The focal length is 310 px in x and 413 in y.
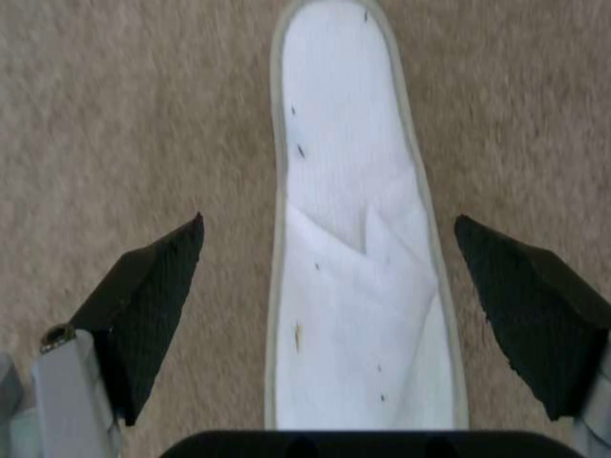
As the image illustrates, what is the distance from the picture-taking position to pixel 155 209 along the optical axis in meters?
0.215

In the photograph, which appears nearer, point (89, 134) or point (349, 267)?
point (349, 267)

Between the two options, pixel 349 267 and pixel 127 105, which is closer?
pixel 349 267

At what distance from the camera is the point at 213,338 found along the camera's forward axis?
19.8 cm

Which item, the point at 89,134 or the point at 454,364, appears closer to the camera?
the point at 454,364

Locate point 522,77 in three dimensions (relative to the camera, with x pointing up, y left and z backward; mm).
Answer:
(77, -143, -203)

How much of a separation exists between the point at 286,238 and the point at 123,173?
5.00 inches

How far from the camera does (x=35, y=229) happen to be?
0.221 metres

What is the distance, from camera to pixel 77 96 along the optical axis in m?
0.234

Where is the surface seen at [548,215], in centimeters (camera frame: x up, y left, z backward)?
(0.7, -14.9, -18.9)

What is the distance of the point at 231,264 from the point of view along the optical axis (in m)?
0.204

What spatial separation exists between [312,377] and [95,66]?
0.238 meters

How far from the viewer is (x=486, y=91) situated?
20.3 centimetres

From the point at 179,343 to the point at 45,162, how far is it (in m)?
0.150

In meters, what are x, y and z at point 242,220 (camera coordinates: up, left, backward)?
(0.005, 0.043, -0.207)

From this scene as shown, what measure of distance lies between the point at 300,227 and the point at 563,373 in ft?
0.458

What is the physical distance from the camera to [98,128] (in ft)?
0.748

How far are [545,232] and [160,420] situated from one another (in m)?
0.256

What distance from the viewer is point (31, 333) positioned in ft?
0.691

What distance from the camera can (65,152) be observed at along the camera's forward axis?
0.748ft
